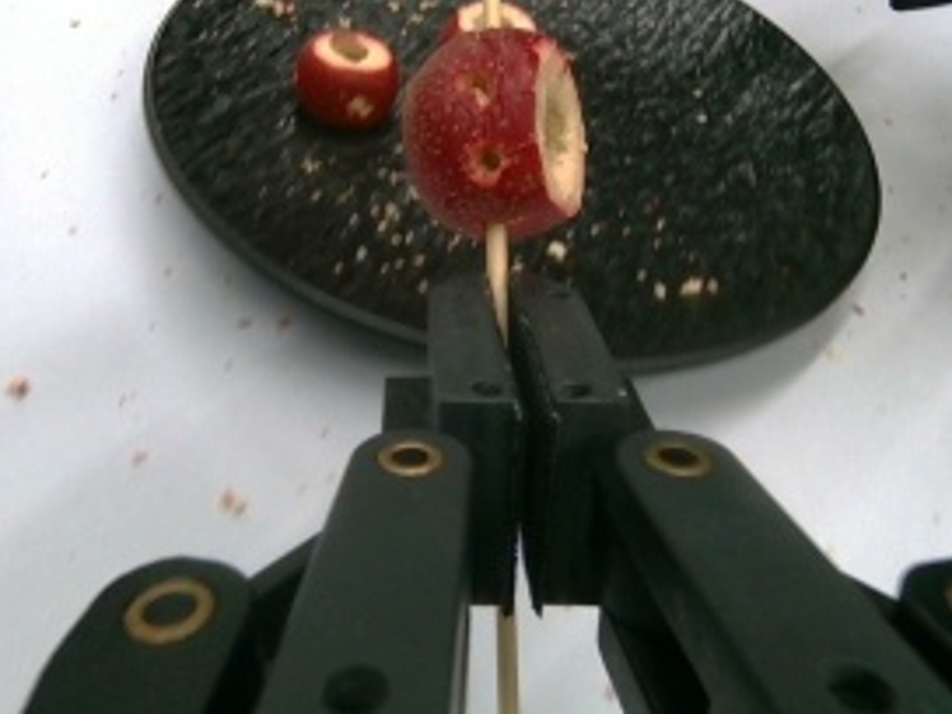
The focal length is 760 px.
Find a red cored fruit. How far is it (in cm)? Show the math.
Location: (495, 124)
Edges: (495, 29), (495, 222)
Size in the image = 222 - 29 = 193 px
True size ≈ 2.2 cm
Distance = focal length * true size / size in the image = 760 * 2.2 / 193 = 8.7 cm
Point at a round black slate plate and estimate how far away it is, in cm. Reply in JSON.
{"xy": [715, 243], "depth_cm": 19.7}
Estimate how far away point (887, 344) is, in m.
0.199
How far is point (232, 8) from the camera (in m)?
0.233
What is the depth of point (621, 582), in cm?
7.2
